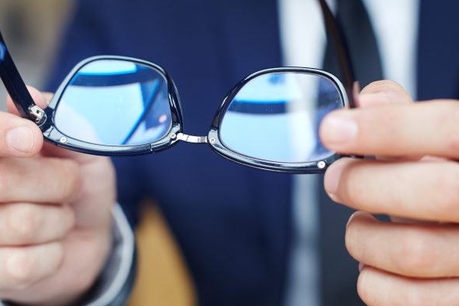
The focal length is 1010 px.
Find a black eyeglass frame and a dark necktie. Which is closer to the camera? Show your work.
Black eyeglass frame: pixel (177, 122), depth ≈ 44.1 cm
Dark necktie: pixel (363, 73), depth ≈ 65.2 cm
Comparison: 44.1 < 65.2
Closer: black eyeglass frame
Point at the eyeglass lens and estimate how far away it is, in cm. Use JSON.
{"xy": [279, 117], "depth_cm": 43.8}
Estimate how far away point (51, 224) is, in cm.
49.2
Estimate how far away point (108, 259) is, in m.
0.569
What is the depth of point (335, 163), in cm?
41.2
